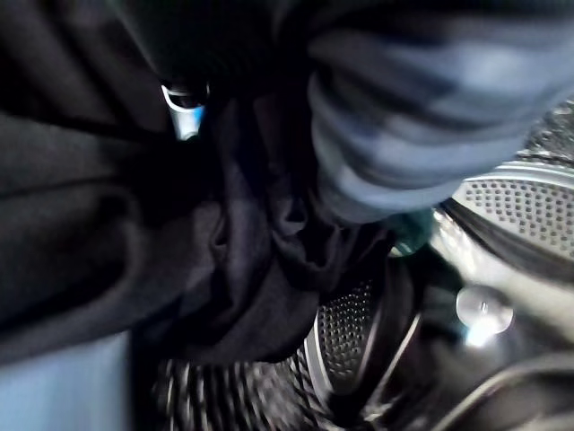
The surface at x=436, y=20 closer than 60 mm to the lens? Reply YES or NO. YES
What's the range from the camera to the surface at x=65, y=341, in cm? around 7.9 cm
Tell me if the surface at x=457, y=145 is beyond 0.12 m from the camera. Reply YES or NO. NO
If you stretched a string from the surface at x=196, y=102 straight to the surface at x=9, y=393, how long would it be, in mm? around 99 mm
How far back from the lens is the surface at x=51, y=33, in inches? around 3.2 in
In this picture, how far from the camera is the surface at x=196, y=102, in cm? around 8.6 cm
